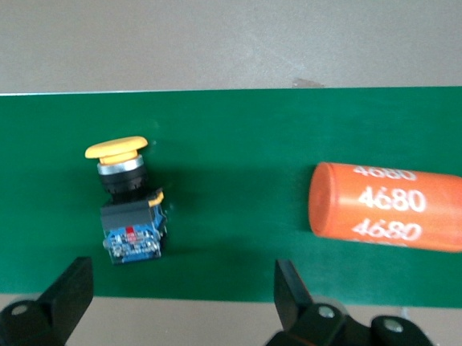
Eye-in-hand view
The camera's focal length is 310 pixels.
1. If the picture were mirrored horizontally, on which side of the yellow-capped button at (116, 151) would the orange cylinder at (359, 203) show up, left or right?
left
2. If I widen the canvas only on the side where the yellow-capped button at (116, 151) lies relative to the gripper, do I extend the right or left edge?
left
3. Counting pixel rows from the top of the image, which of the orange cylinder at (359, 203) or the yellow-capped button at (116, 151) has the lower row index?
the yellow-capped button
